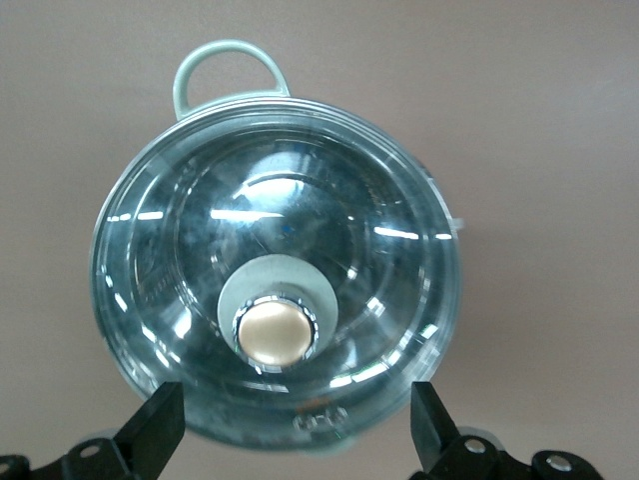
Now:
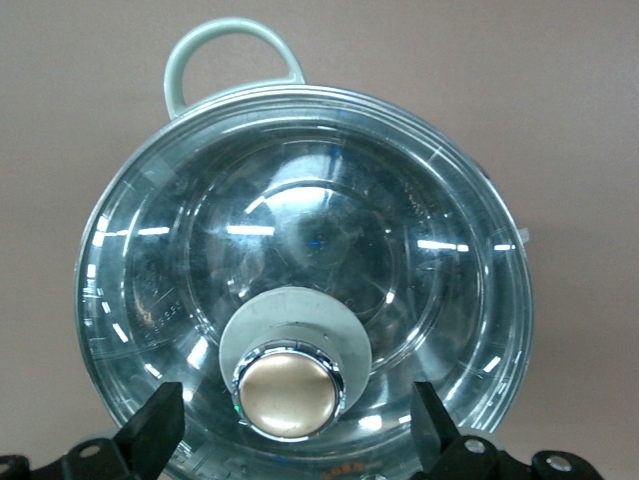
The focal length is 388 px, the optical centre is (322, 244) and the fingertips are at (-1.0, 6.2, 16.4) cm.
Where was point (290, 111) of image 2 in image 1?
[277, 117]
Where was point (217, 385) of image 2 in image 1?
[200, 351]
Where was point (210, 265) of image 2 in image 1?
[196, 244]
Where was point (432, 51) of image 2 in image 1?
[391, 69]
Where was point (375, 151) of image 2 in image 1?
[343, 152]
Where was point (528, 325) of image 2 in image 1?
[459, 300]
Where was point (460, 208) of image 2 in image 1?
[409, 201]
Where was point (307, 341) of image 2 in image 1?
[290, 292]
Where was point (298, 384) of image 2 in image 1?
[284, 325]
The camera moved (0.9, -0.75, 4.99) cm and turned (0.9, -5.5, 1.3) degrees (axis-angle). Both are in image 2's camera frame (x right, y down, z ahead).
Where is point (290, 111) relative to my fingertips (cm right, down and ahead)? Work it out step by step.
Match in image 1: (277, 117)
Lens distortion: small
With the camera's turn undone = (277, 117) rotated by (-0.9, 5.5, -1.3) degrees = (312, 125)
Shift in x = 312 − 290 = 22 px
Pixels from centre = 312 − 322 = -10 px
Depth = (focal length × move right − pixels from centre × move ahead) ÷ shift = (388 × 0.9 − (-10) × 4.99) ÷ 22 = (349.2 − (-49.9)) ÷ 22 = 399.1 ÷ 22 = 18.1 cm
Right of the camera = (x − centre x) × depth ÷ focal length = (290 − 322) × 18.1 ÷ 388 = -1.5 cm
Down from the camera = (y − centre y) × depth ÷ focal length = (111 − 244) × 18.1 ÷ 388 = -6.2 cm
From the fingertips = (right, down, depth) − fingertips = (-1.5, -6.2, 18.1) − (-1.0, 6.2, 16.4) = (-0.5, -12.4, 1.7) cm
Would closing now pinch that exact spot? no
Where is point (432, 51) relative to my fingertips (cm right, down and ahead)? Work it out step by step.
Match in image 1: (391, 69)
Lens distortion: small
With the camera's turn undone = (391, 69) rotated by (-0.9, 5.5, -1.3) degrees = (426, 71)
Shift in y = 71 − 51 = 20 px
Pixels from centre = 71 − 244 = -173 px
Depth = (focal length × move down − pixels from centre × move ahead) ÷ shift = (388 × (-0.75) − (-173) × 4.99) ÷ 20 = (-291 − (-863.27)) ÷ 20 = 572.27 ÷ 20 = 28.6 cm
Right of the camera = (x − centre x) × depth ÷ focal length = (432 − 322) × 28.6 ÷ 388 = 8.1 cm
Down from the camera = (y − centre y) × depth ÷ focal length = (51 − 244) × 28.6 ÷ 388 = -14.2 cm
From the fingertips = (right, down, depth) − fingertips = (8.1, -14.2, 28.6) − (-1.0, 6.2, 16.4) = (9.1, -20.4, 12.2) cm
Would closing now pinch that exact spot? no
